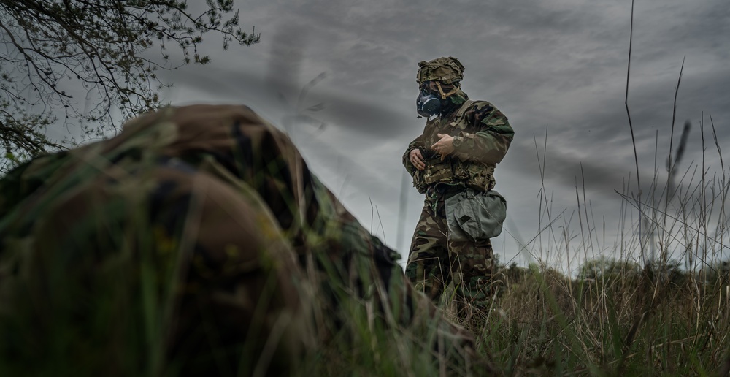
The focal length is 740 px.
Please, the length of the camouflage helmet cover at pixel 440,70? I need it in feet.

It's about 1.0 ft long.

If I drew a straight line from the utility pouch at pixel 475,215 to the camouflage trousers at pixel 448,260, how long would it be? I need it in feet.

roughly 1.2 ft

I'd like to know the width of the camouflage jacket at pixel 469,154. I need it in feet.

I'd estimate 2.2 ft.

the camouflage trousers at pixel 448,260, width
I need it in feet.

Probably around 1.7 ft.

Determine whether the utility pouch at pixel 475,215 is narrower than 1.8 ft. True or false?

True.

